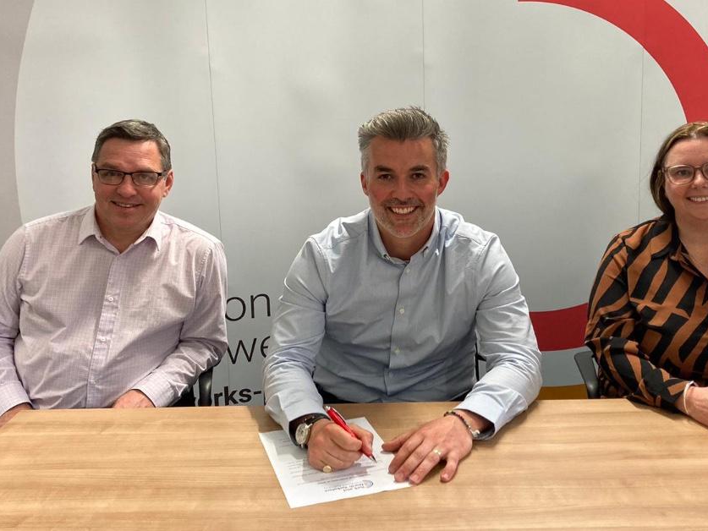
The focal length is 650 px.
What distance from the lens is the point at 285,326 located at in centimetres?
198

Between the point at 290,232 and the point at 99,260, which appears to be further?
the point at 290,232

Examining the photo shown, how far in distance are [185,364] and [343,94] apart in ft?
4.19

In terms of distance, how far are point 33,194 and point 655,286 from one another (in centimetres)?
248

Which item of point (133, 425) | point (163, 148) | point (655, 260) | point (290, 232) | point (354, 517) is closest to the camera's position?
point (354, 517)

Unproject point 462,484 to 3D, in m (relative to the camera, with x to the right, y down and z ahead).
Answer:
(0.23, 0.47, 1.38)

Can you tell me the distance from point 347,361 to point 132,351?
763 millimetres

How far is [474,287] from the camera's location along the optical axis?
199 cm

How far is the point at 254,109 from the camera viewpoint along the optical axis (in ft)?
9.08

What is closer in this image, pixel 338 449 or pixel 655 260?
pixel 338 449

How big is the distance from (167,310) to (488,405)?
124 centimetres

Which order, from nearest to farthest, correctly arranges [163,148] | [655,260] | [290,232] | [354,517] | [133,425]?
[354,517]
[133,425]
[655,260]
[163,148]
[290,232]

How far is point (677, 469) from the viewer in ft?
4.55

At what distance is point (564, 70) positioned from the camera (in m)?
2.71

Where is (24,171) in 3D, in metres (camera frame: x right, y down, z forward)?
(-1.37, -0.40, 2.82)

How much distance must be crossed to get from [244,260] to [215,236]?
164 millimetres

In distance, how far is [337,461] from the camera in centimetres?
147

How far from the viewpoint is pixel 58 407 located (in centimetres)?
230

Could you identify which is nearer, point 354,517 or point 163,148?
point 354,517

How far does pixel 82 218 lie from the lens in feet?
7.94

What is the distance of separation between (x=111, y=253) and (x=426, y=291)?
1.13 metres

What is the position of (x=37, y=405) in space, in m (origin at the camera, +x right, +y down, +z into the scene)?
(-1.09, 0.48, 2.32)

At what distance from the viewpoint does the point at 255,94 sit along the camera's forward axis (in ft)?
9.04
